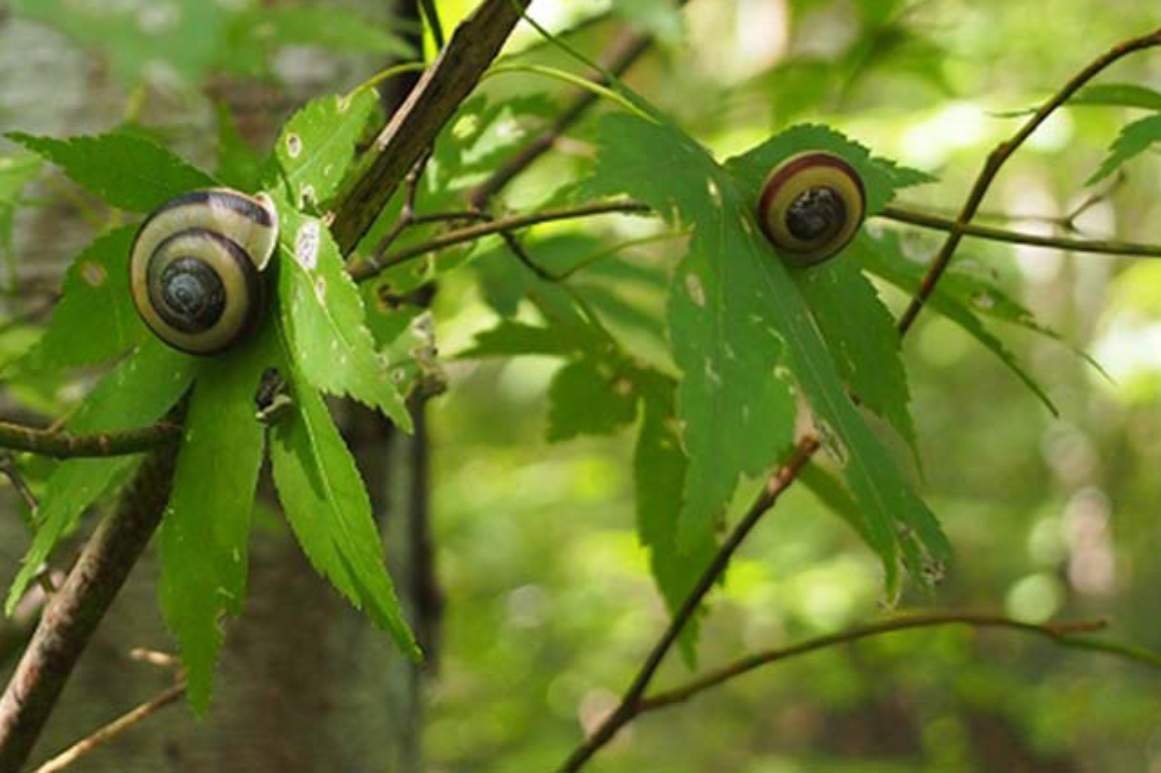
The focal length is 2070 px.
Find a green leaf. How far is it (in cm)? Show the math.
Pixel: (765, 337)
Opposite edges: (671, 127), (892, 587)
Apparent span = √((892 − 671)² + (587 − 127)²) = 510 px
Real span ≈ 8.8 cm
Depth = focal length × real span / apparent span = 2070 × 8.8 / 510 = 35.7 cm
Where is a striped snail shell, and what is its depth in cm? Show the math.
Pixel: (203, 268)
Opposite edges: (171, 346), (236, 192)
Apparent span = √((236 − 171)² + (346 − 192)²) = 167 px
Real span ≈ 2.9 cm
Depth = focal length × real span / apparent span = 2070 × 2.9 / 167 = 35.9 cm
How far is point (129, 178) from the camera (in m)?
0.386
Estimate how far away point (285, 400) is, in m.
0.362
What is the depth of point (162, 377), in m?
0.375
